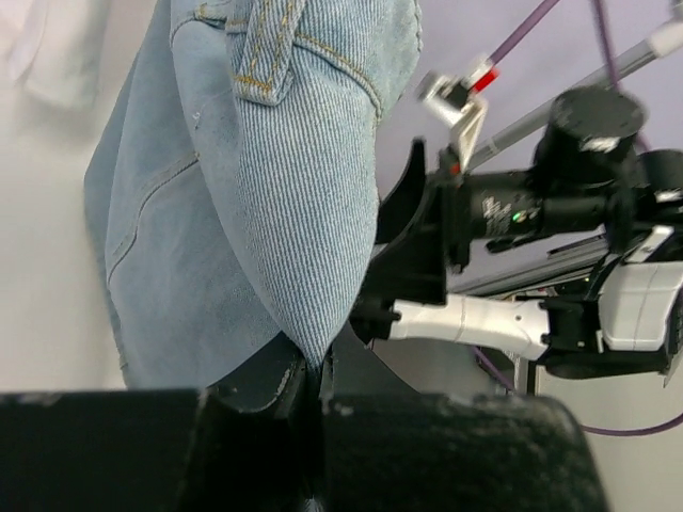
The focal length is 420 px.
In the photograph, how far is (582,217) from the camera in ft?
1.057

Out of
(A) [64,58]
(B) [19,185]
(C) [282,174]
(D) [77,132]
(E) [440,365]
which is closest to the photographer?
(C) [282,174]

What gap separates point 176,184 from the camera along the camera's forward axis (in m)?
0.174

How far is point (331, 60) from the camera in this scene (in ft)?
0.331

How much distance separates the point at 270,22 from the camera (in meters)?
0.097

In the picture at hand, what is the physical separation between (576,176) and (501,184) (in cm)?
5.2

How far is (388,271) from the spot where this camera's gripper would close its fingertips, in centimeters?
18.3

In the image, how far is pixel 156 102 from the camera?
0.633 feet

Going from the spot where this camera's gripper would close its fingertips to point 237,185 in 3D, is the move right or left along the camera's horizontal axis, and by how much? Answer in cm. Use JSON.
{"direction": "left", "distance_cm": 2.0}

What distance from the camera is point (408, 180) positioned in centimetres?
39.6

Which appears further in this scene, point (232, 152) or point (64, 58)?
point (64, 58)

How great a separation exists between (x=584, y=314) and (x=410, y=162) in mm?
300

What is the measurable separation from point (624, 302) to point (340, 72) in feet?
1.415

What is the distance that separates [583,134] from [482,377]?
0.743 meters

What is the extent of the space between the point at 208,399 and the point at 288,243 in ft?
0.214

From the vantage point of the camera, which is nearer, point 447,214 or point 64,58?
point 447,214

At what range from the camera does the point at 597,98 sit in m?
0.274

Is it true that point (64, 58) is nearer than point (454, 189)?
No

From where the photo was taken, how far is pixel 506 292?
81.7 cm

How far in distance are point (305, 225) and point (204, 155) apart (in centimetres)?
4.3

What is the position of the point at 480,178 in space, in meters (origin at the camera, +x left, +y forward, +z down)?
(-0.112, 0.330, -0.065)

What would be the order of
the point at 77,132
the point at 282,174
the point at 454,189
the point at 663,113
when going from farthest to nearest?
the point at 663,113 → the point at 77,132 → the point at 454,189 → the point at 282,174

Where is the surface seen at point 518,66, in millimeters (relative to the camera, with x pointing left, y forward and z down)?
(-258, 600, -280)

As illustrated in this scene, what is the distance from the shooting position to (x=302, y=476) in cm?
7.8

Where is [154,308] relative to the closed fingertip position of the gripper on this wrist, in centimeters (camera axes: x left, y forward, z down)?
(7.6, 3.3, 0.4)

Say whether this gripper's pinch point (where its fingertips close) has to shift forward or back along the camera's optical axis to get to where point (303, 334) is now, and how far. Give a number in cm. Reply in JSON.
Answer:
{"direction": "back", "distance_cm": 4.4}

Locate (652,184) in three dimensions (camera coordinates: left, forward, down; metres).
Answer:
(-0.231, 0.306, -0.057)
